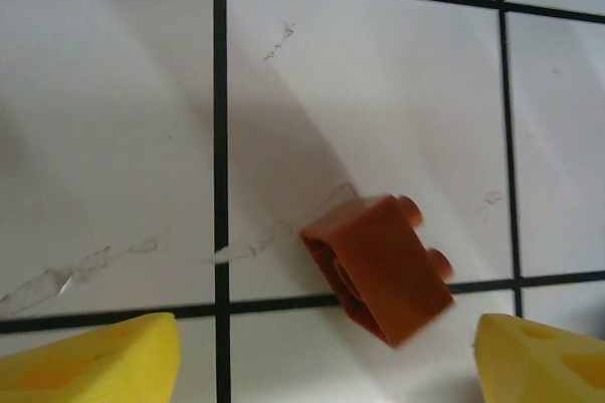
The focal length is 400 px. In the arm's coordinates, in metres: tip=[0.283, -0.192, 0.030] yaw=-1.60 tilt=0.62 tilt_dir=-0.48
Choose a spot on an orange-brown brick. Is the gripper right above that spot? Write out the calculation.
Orange-brown brick: pixel (380, 268)
Spot straight below the gripper: (300, 311)
Gap right in the picture ≈ 0.011 m
Gap up in the picture ≈ 0.015 m
Picture right, in the arm's axes = (cos(yaw), sin(yaw)) = (cos(-1.60), sin(-1.60)) = (-0.029, -1.000)
Picture up, in the arm's axes = (-sin(yaw), cos(yaw)) = (1.000, -0.029)
Move = gap right × picture right + gap up × picture up = 0.011 × (-0.029, -1.000) + 0.015 × (1.000, -0.029) = (0.015, -0.011) m
Target = tip + move = (0.283, -0.192) + (0.015, -0.011) = (0.298, -0.203) m
Distance to move = √(0.015² + (-0.011)²) = 0.019 m
Lined up (within 0.02 m)? 0.019 < 0.02, so yes
